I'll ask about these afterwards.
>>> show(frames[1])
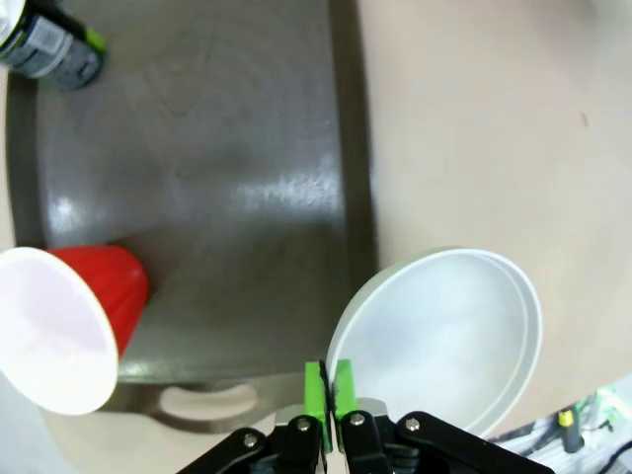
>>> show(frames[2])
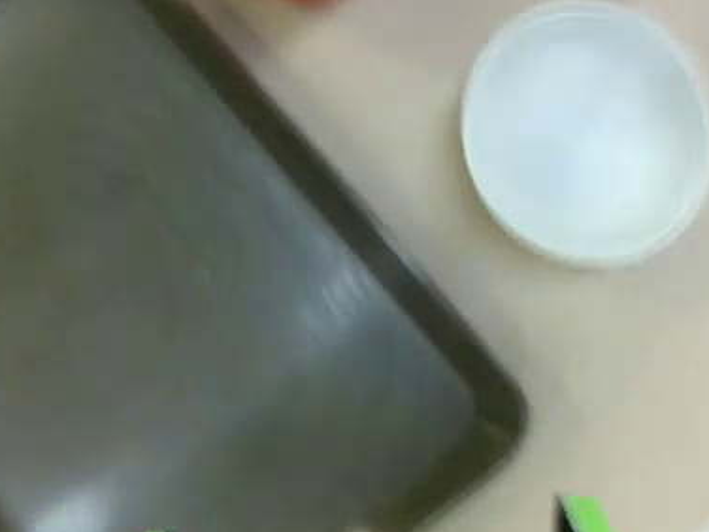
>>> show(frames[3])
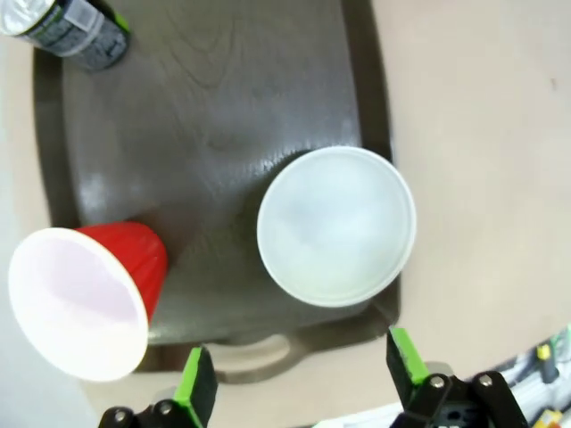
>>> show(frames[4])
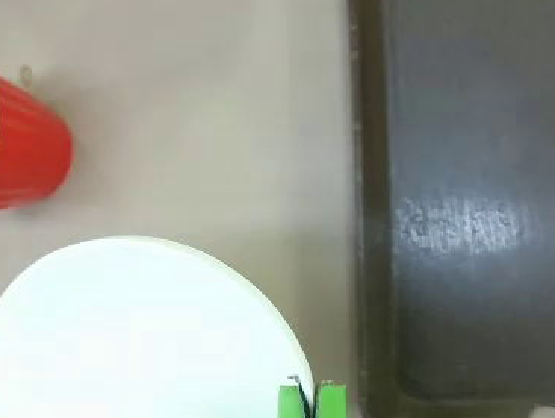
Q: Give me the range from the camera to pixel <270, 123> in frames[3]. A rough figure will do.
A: 25 cm
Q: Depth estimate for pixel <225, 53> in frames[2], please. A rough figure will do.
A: 32 cm
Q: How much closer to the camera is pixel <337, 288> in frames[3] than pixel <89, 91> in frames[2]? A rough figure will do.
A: 5 cm
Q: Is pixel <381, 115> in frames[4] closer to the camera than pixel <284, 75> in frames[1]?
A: Nope
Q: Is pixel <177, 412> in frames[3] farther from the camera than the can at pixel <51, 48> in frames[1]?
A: Nope
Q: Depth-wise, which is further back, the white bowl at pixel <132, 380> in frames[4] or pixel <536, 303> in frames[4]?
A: Pixel <536, 303> in frames[4]
